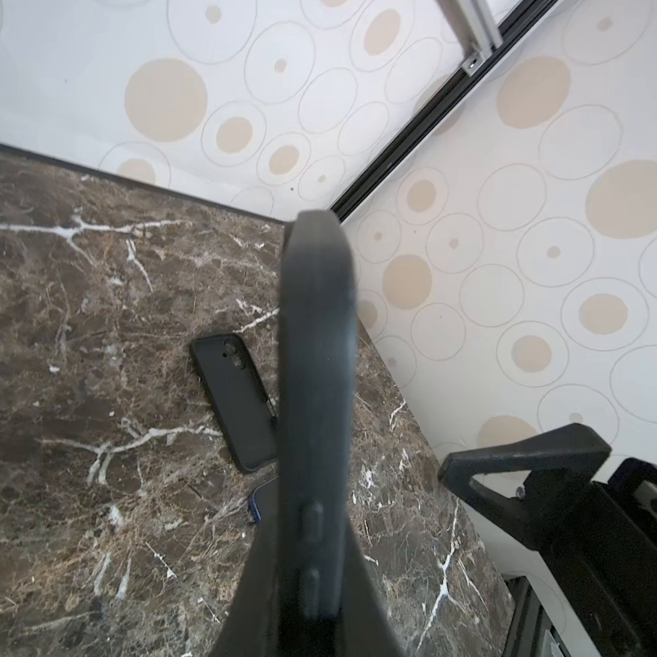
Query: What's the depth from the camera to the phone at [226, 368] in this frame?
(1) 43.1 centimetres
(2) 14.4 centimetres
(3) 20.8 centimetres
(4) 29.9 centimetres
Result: (1)
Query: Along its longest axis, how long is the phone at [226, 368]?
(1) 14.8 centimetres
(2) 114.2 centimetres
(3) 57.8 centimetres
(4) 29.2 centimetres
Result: (1)
